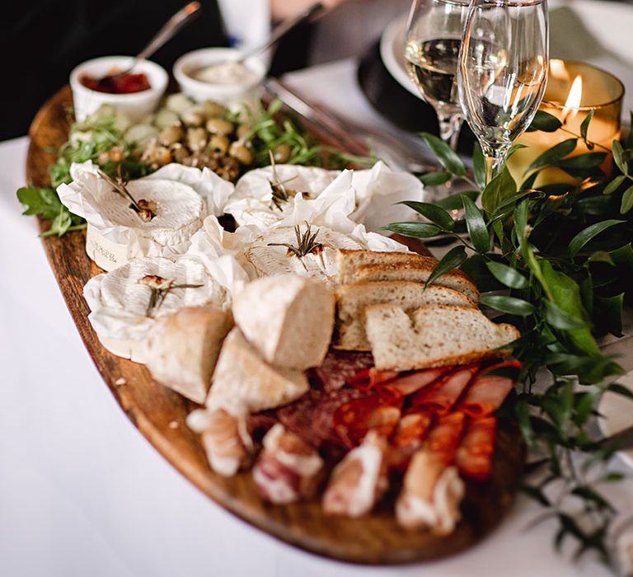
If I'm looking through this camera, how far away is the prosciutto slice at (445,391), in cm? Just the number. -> 73.1
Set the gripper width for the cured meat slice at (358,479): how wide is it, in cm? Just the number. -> 3.3
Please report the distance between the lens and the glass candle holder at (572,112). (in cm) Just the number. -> 85.7
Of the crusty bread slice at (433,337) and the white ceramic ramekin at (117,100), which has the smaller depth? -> crusty bread slice
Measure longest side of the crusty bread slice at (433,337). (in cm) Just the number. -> 10.9
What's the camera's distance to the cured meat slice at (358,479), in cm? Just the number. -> 65.3
